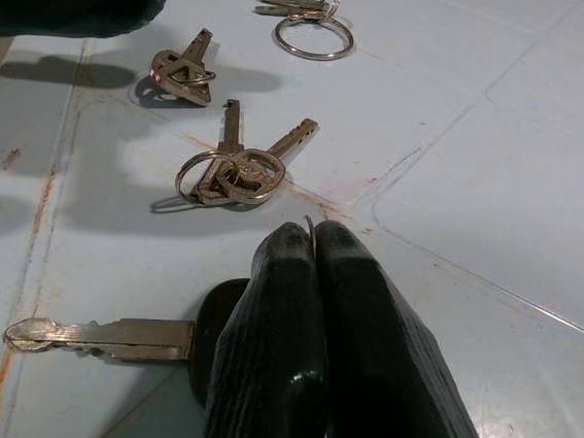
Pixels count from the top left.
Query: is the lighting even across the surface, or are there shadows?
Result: it's uneven, with soft shadows falling across the left side.
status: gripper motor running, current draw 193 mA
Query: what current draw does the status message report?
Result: it reports a current draw of 193 mA.
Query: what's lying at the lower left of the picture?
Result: a key with a black head
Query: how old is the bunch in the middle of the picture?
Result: i can't tell its age from a photo.
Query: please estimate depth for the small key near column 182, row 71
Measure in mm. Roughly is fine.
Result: 175 millimeters
